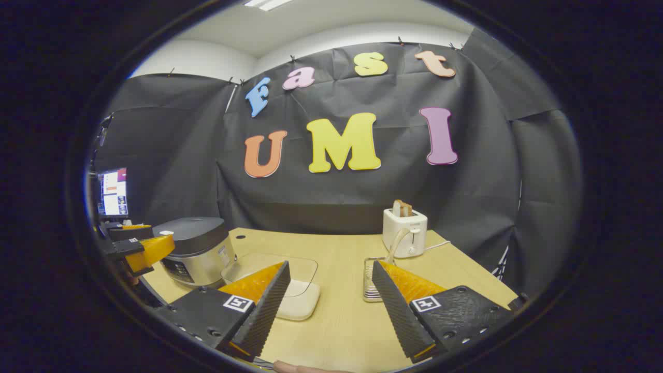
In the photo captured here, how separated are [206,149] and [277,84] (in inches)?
24.13

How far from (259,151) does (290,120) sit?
0.663ft

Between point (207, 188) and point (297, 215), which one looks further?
point (207, 188)

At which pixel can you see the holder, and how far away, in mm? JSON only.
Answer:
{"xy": [369, 291], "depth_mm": 283}

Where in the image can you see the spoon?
[396, 243]

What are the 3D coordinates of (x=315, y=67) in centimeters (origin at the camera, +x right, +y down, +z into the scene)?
(-8.0, -64.2, 56.0)

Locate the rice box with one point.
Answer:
(289,290)

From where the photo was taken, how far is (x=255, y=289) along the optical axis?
7.4 centimetres

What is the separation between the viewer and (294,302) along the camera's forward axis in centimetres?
25.6

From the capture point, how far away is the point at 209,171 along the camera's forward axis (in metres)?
0.786

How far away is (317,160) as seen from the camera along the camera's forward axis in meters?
0.568

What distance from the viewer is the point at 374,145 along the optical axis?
497 mm

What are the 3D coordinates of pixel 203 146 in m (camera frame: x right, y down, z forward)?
(-0.806, -0.307, 0.770)

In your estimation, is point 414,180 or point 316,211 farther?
point 316,211

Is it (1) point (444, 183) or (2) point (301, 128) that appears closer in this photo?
(1) point (444, 183)

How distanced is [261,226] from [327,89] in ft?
2.333

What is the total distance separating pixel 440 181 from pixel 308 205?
459 mm

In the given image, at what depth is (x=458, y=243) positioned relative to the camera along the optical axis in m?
0.446

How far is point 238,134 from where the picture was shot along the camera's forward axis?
713mm

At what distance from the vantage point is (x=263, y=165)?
2.134 feet
